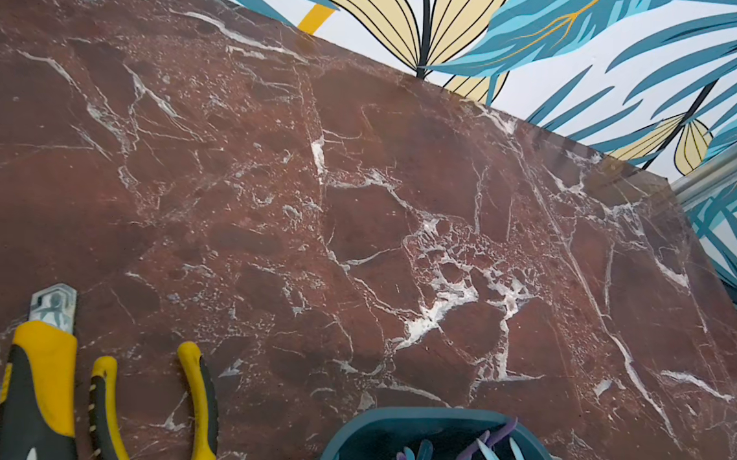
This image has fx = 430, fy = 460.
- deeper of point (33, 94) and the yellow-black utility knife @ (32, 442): Point (33, 94).
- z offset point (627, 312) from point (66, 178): 238 millimetres.
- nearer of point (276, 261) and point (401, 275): Point (276, 261).
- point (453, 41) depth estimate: 513 millimetres.
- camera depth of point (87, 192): 270 millimetres.
